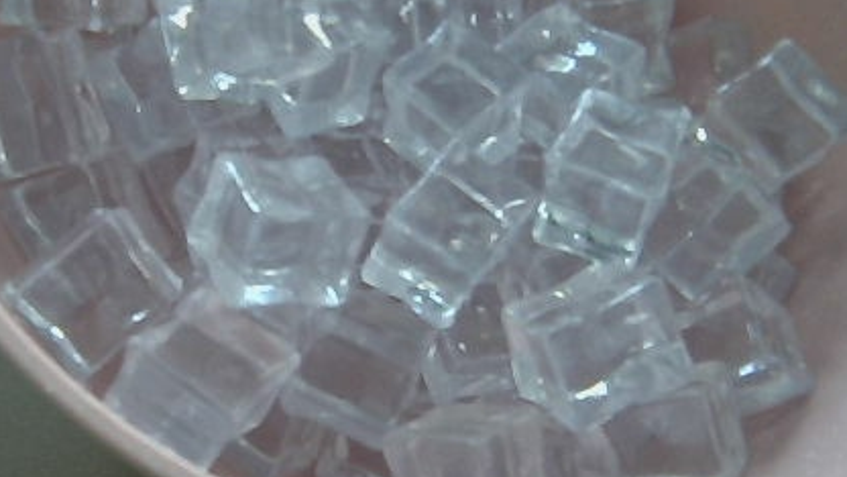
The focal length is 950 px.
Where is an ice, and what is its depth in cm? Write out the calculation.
Position in the image: (277, 225)
Edge pixels: (190, 229), (365, 232)
Size in the image = sqrt((365 - 190)^2 + (232 - 229)^2) = 175 px
Real size ≈ 3.5 cm
Depth = focal length * real size / size in the image = 950 * 3.5 / 175 = 19.0 cm
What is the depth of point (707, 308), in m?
0.197
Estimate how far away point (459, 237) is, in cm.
19.3
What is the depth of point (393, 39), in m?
0.209
